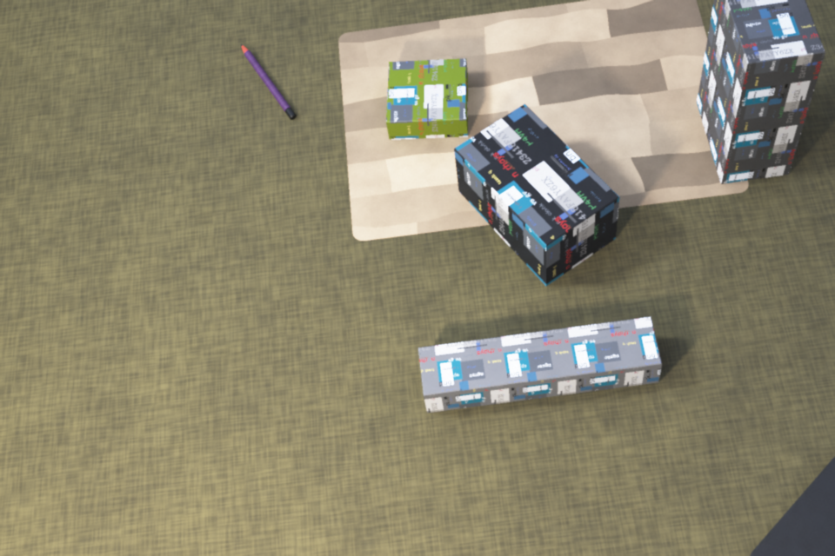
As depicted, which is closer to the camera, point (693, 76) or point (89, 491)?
point (89, 491)

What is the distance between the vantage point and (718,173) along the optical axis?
1077 mm

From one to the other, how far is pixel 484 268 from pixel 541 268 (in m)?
0.057

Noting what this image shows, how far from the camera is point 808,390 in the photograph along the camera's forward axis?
96.7cm

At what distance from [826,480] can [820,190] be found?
28.0 centimetres

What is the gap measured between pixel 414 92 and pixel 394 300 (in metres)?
0.212

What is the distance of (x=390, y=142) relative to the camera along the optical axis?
113.5 centimetres

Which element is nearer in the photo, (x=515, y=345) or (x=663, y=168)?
(x=515, y=345)

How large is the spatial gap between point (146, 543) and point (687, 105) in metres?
0.628

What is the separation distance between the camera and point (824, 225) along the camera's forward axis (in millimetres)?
1044

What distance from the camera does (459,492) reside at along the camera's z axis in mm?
951

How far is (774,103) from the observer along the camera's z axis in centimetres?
98.0

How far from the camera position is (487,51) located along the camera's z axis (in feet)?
3.871

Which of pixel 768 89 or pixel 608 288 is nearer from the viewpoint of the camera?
pixel 768 89

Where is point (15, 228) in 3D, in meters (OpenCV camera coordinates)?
(-0.381, -0.047, 1.125)

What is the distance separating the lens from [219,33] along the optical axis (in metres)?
1.227

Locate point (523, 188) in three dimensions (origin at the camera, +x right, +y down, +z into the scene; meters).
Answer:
(0.090, -0.076, 1.011)

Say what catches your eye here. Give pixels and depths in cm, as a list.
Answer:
- pen (269, 83): 117.7 cm
